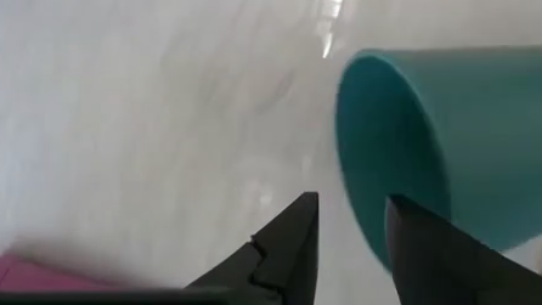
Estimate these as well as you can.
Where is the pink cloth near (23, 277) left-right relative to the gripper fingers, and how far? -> 16 cm to the left
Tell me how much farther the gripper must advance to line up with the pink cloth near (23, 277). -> 6 cm
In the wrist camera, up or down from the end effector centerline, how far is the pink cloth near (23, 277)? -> 8 cm down
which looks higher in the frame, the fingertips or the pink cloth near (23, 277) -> the fingertips
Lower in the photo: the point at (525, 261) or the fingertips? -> the point at (525, 261)
